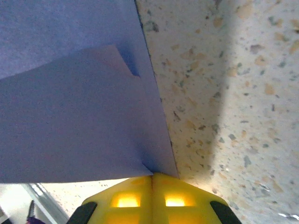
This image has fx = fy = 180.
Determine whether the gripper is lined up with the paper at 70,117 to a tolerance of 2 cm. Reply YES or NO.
NO
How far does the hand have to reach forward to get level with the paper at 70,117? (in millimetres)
20
